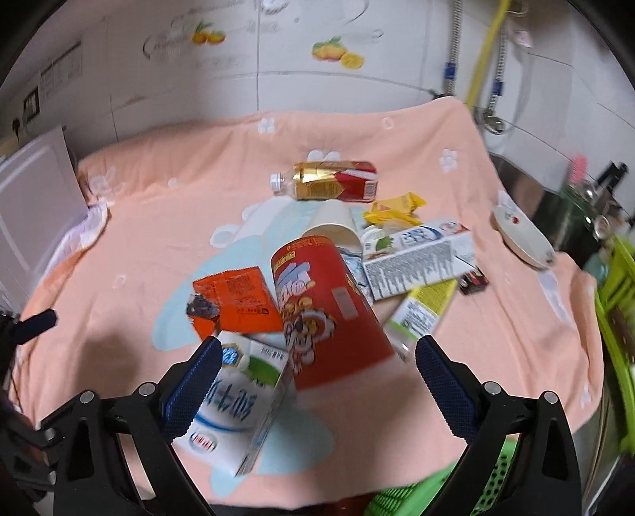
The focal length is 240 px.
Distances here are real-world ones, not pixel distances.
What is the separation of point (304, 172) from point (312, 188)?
0.096 ft

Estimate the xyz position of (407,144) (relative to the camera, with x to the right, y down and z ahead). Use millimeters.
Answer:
(174, -239, 400)

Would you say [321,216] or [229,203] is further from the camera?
[229,203]

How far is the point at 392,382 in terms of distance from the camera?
0.668ft

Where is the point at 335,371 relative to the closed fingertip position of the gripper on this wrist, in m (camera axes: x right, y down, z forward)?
(0.010, 0.023, 0.005)

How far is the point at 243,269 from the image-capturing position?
0.291 metres

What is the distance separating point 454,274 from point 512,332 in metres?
0.145

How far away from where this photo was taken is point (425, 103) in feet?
1.283

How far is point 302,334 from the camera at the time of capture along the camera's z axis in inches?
5.94

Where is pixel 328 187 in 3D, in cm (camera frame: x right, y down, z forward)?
(1.8, -13.4, 38.3)

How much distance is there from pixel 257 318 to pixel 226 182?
318 millimetres

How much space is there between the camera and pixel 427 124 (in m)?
0.372

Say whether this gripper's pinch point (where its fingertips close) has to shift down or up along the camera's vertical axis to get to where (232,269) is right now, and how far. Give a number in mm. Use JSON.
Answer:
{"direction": "up", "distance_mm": 37}

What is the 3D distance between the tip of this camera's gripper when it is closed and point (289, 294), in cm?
4.6

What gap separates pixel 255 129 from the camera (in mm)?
383

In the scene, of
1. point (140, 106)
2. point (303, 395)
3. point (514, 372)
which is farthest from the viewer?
point (140, 106)

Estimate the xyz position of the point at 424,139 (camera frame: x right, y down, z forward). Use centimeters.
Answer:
(20.6, -24.9, 38.7)

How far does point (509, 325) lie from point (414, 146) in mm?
353

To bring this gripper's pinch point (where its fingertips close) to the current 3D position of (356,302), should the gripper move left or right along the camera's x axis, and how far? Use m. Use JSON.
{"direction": "right", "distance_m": 0.026}

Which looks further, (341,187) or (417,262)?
(341,187)

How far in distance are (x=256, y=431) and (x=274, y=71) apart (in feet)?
1.667

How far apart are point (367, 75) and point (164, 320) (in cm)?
52.0

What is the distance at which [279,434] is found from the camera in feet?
0.551

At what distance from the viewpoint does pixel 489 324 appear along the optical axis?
0.243 metres

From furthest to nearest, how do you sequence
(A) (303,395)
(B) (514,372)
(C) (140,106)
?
1. (C) (140,106)
2. (B) (514,372)
3. (A) (303,395)

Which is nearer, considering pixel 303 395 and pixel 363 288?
pixel 303 395

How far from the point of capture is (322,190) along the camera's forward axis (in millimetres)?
387
